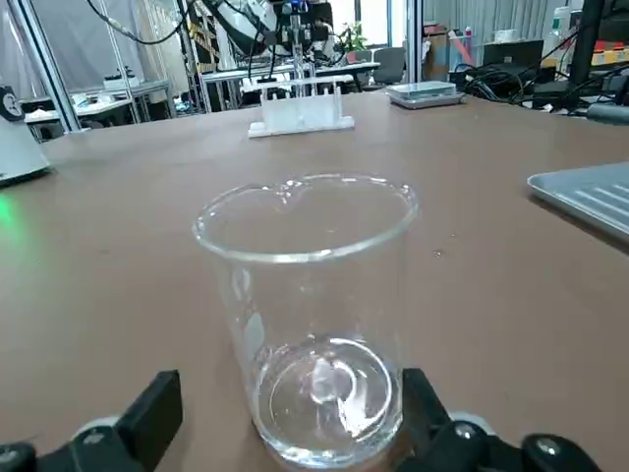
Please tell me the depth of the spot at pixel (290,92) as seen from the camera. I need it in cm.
78.2cm
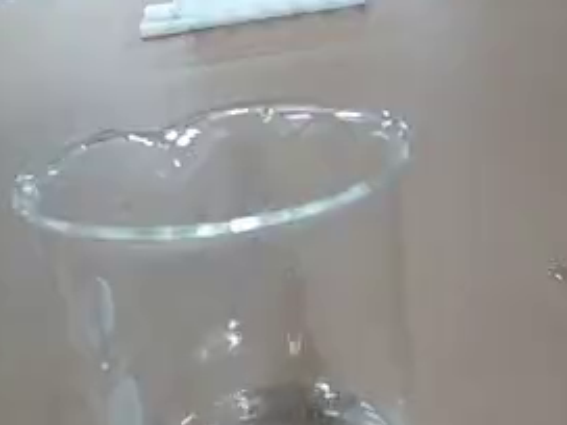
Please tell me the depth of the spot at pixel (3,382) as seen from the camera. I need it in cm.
28.4cm
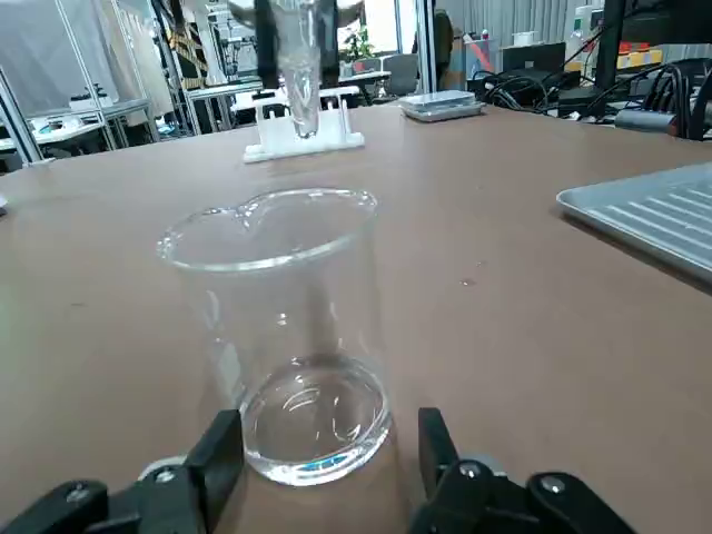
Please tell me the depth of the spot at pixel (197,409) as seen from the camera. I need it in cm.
21.2cm
